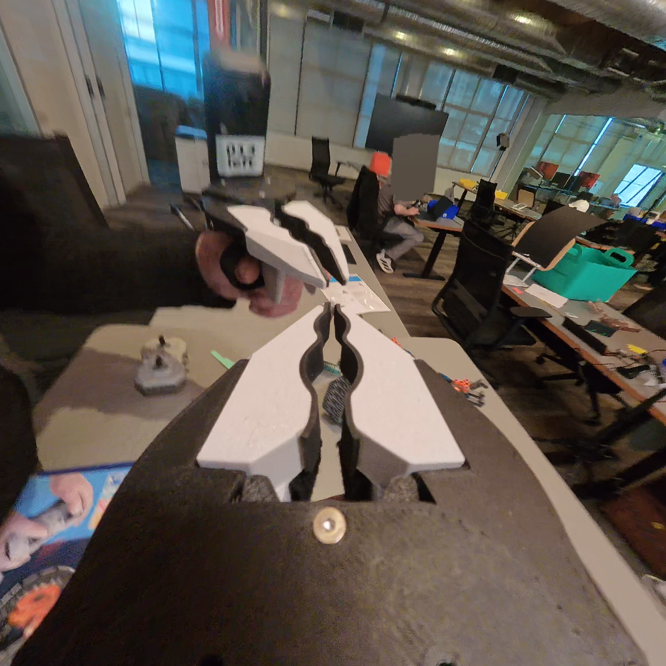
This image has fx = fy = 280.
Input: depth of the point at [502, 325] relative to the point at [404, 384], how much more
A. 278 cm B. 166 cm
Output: B
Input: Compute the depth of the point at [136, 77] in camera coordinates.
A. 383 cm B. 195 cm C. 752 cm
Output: A
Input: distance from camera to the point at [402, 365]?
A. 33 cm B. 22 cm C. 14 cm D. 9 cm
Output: D
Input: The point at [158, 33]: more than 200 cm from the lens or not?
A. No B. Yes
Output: B
